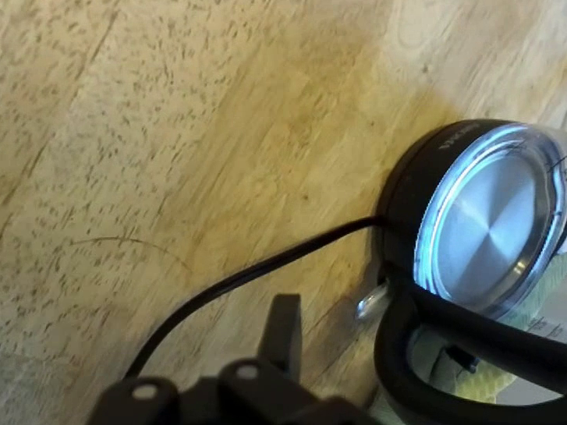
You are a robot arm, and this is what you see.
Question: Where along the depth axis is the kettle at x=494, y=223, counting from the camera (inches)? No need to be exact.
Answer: 15 inches.

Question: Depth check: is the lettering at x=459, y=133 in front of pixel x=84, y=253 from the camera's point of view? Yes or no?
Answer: No.

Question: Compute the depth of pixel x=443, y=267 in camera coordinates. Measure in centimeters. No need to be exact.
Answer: 37 centimeters.

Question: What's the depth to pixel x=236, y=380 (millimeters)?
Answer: 112 millimeters.

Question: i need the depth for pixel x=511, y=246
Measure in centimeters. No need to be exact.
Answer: 40 centimeters.

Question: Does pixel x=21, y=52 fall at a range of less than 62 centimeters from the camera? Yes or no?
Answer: Yes.

